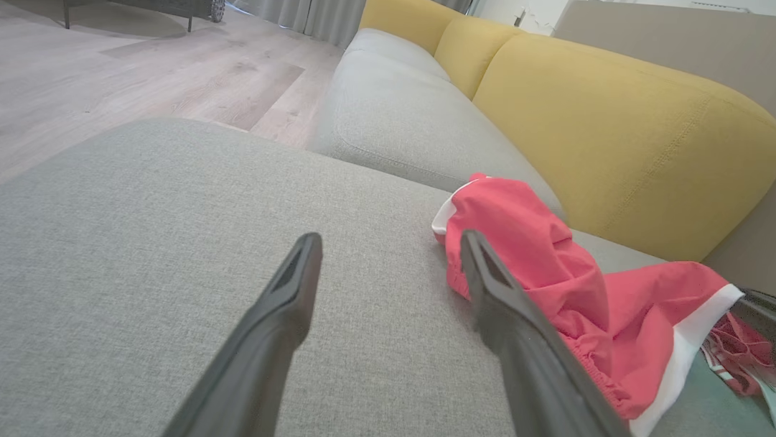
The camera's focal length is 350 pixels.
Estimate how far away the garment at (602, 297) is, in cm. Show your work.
True size ≈ 25.1 cm
Edges: (461, 187), (690, 366)
Apparent size = √((690 − 461)² + (366 − 187)²) = 291 px
Depth = focal length × true size ÷ apparent size = 350 × 25.1 ÷ 291 = 30.2 cm
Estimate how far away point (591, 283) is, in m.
0.258
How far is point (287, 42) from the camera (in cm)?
286.0
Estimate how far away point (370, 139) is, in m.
0.669
